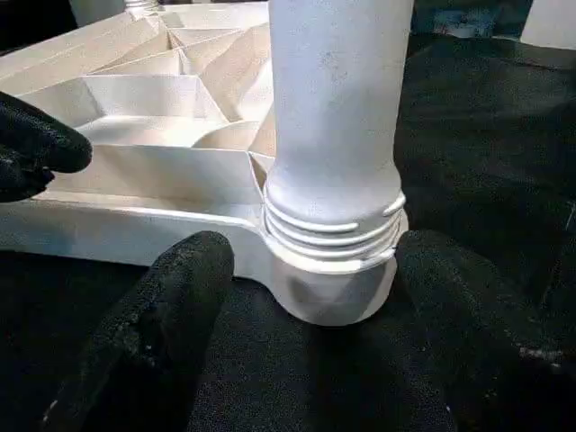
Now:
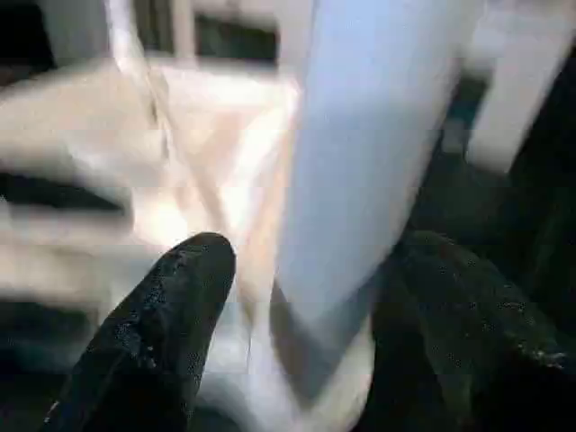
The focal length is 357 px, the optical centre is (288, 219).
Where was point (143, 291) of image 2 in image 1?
on the gripper
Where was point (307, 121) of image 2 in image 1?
moved
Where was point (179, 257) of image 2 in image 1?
on the gripper
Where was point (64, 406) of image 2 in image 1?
on the gripper
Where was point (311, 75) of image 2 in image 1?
moved
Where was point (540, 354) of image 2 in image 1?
on the gripper
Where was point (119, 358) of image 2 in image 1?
on the gripper
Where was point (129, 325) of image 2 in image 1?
on the gripper
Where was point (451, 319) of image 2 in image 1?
on the gripper
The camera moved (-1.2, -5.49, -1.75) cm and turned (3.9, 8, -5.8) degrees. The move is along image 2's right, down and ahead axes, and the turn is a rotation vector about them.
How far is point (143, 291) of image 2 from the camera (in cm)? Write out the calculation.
In image 1: it moves with the camera, so can't triangulate
Depth by eye ≈ 7.5 cm
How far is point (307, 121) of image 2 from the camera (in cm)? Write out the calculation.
In image 1: it moved, so can't triangulate
Depth by eye ≈ 9.1 cm
